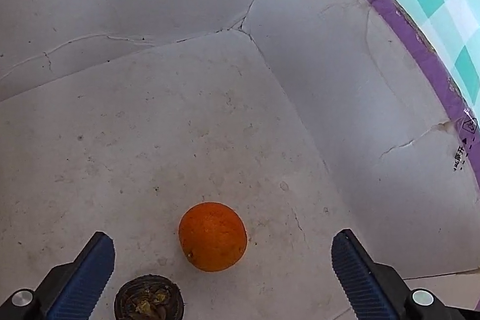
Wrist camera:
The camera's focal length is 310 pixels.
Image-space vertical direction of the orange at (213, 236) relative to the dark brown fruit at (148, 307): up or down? up
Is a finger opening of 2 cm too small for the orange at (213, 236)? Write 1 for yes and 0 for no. 1
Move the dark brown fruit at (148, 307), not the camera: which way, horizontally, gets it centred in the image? right
